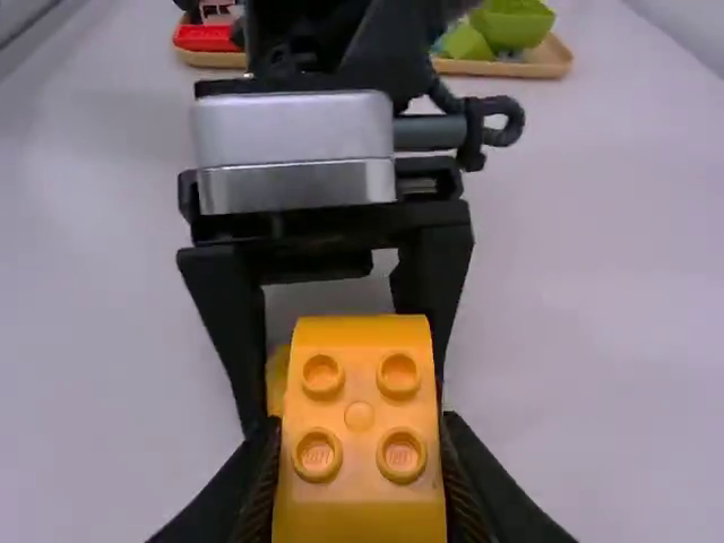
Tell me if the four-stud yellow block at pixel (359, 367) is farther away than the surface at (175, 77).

no

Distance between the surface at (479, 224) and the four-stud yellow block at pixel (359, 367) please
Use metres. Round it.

0.20 m

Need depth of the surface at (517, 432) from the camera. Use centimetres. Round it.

19 cm

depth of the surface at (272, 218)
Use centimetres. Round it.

15 cm

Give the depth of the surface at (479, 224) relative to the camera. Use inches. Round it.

11 in

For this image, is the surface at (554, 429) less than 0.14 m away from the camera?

no

